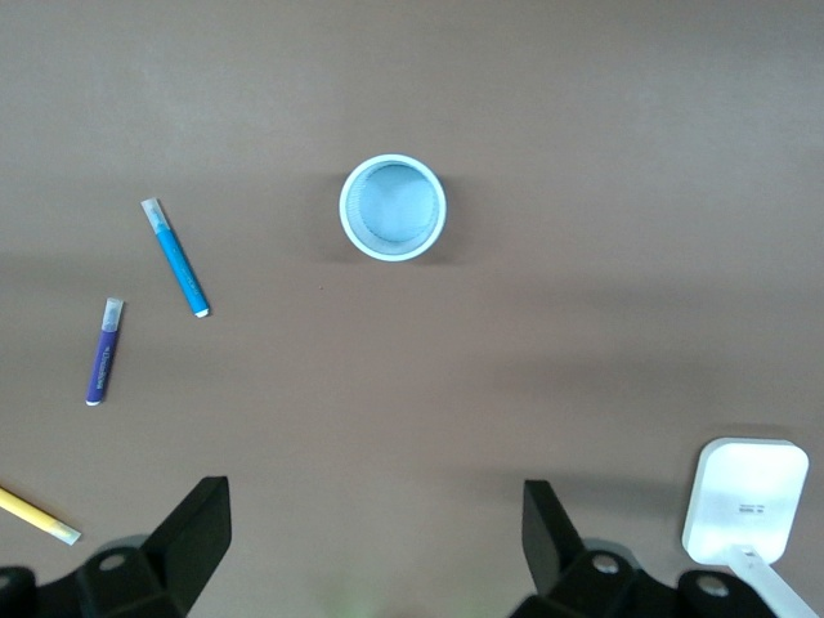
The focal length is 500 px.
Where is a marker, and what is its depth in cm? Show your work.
Location: (168, 238)
Endpoints: (149, 200), (204, 316)
Size in pixels = √((204 − 149)² + (316 − 200)²) = 128 px
Real size ≈ 13.4 cm
Depth = focal length × real size ÷ size in pixels = 500 × 13.4 ÷ 128 = 52.3 cm
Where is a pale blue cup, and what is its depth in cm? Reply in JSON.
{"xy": [393, 200], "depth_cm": 51.0}
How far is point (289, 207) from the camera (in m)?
0.520
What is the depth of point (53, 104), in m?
0.497
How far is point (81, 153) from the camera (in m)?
0.509
